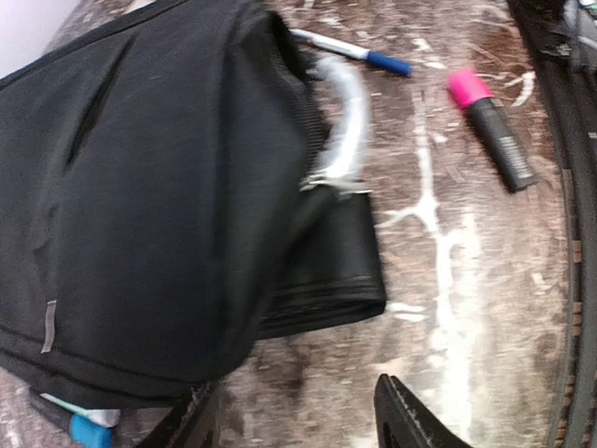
From the viewpoint of this photo, point (491, 156) is 20cm away.
Measured from the camera, point (364, 400) sits behind point (219, 133) by 4cm.
Point (181, 118) has a depth from the camera of 14cm.
